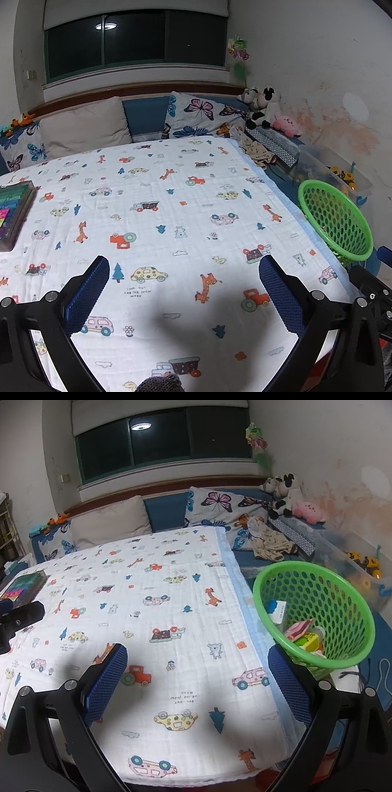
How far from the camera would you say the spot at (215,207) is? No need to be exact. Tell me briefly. Around 14 in.
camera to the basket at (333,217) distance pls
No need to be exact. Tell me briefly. It's 19 in away.
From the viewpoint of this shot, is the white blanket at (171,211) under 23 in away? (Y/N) Y
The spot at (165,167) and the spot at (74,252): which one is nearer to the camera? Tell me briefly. The spot at (74,252), it seems.
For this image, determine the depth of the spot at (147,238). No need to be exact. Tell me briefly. Somewhere near 12 in.
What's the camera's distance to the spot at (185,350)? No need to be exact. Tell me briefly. It's about 6 in away.
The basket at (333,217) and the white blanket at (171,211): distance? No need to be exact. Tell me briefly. I get 20 in.
